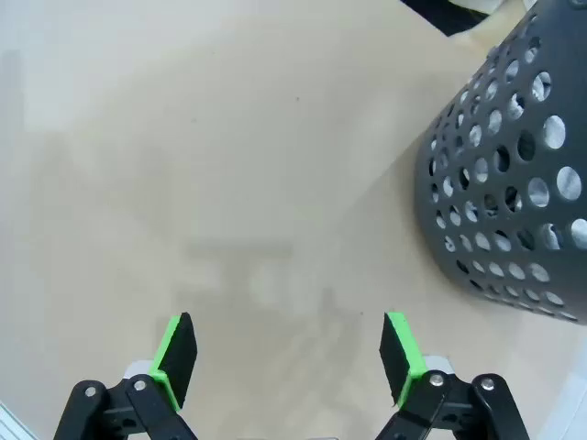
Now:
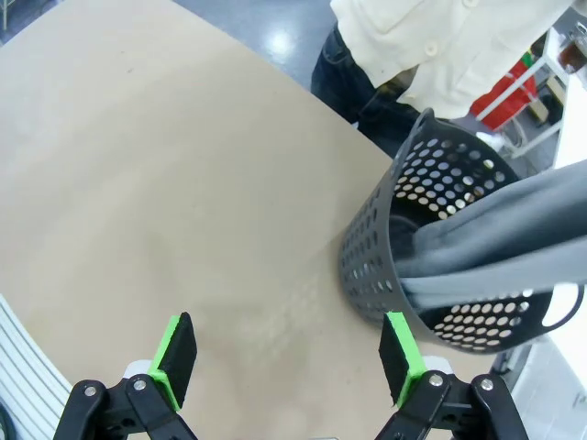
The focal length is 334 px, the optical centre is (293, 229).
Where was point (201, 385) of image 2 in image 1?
[202, 415]
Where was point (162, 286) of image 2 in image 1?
[121, 254]
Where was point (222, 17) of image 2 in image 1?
out of view
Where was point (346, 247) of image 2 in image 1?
[435, 165]
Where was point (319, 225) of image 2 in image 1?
[379, 133]
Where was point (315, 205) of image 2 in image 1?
[368, 103]
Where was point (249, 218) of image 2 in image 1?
[262, 125]
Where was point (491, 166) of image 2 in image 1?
out of view
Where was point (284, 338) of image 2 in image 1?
[336, 327]
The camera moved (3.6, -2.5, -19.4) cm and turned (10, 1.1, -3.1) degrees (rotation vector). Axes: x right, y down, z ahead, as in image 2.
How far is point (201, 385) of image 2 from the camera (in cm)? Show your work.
In image 1: (202, 415)
Lens distortion: too large to triangulate
Depth ≈ 39.3 cm
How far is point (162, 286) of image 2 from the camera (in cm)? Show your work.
In image 1: (121, 254)
Lens distortion: too large to triangulate
Depth ≈ 41.7 cm
